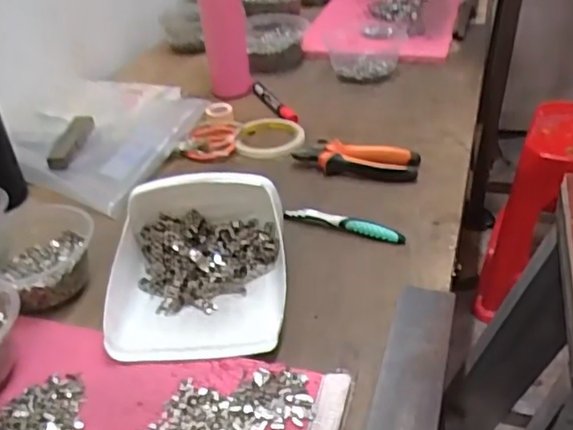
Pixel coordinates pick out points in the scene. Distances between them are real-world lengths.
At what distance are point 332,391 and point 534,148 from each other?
1009mm

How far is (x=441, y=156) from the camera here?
2.491 ft

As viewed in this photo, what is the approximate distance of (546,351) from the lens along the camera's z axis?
3.033 feet

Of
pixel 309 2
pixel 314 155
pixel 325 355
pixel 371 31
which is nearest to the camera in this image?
pixel 325 355

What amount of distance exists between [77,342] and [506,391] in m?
0.74

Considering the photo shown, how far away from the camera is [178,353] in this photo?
49.8 cm

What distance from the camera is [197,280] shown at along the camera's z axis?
1.831ft

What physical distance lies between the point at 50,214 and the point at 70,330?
0.14 metres

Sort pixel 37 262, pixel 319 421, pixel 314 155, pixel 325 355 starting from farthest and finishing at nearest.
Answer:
1. pixel 314 155
2. pixel 37 262
3. pixel 325 355
4. pixel 319 421

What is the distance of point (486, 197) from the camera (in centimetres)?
176.3

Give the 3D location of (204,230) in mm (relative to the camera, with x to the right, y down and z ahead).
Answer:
(-80, 15, 599)

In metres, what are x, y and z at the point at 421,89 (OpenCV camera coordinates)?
(0.204, -0.189, 0.919)

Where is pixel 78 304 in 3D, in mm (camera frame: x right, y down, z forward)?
(-200, 86, 584)

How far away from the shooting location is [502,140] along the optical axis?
205.2 centimetres

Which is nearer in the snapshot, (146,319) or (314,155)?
(146,319)

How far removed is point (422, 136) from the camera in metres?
0.80

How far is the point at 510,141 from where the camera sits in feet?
6.78

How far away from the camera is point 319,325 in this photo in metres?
0.52

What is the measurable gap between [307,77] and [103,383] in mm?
651

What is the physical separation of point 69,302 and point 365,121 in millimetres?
470

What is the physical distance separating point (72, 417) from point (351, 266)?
10.91 inches

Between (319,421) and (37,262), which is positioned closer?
(319,421)

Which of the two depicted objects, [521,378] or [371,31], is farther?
[371,31]
